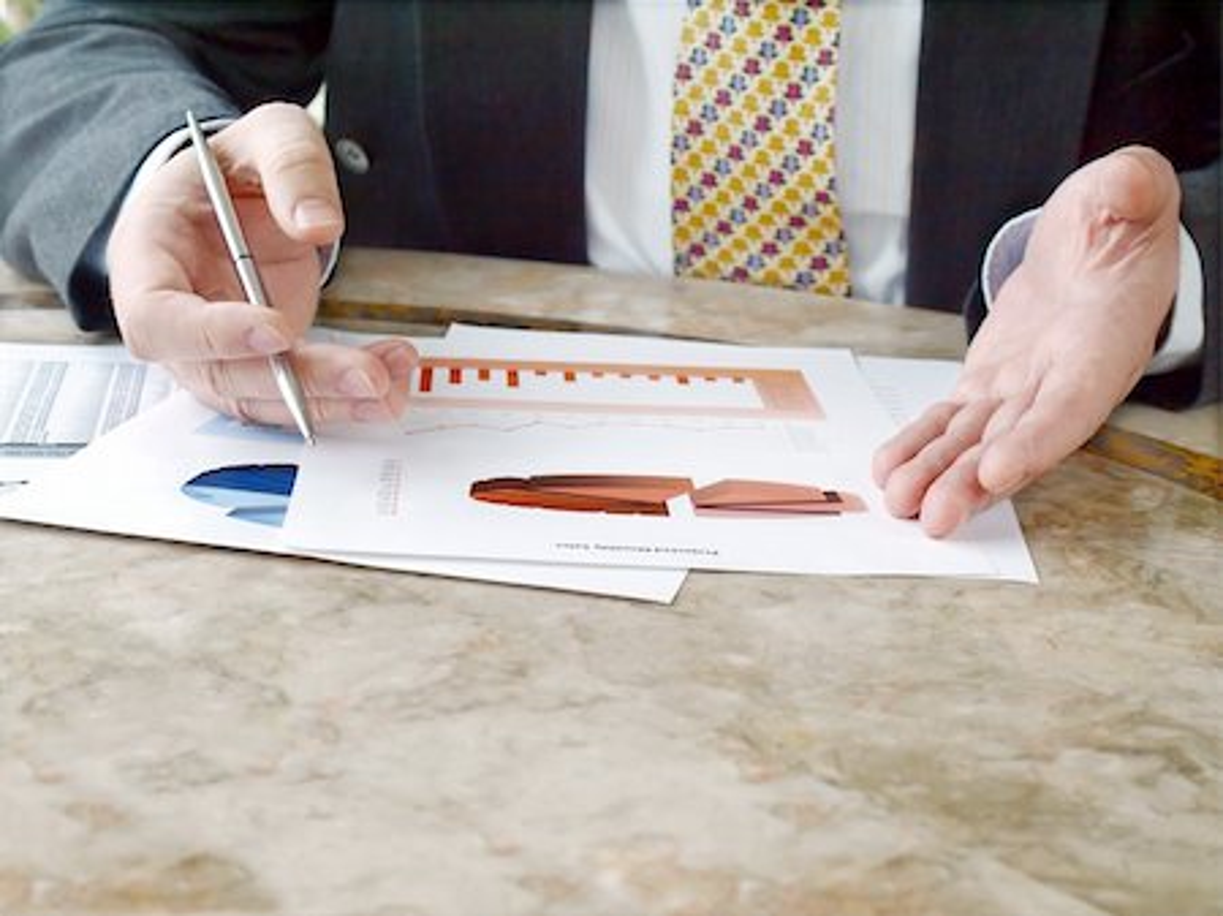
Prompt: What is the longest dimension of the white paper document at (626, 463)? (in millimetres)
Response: 261

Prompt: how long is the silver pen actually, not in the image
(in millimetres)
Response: 132

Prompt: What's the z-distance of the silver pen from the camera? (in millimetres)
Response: 1017

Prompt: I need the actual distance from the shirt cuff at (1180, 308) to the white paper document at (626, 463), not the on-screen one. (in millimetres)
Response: 279

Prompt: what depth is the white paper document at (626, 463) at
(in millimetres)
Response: 975

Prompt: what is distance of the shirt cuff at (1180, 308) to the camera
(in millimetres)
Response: 1111

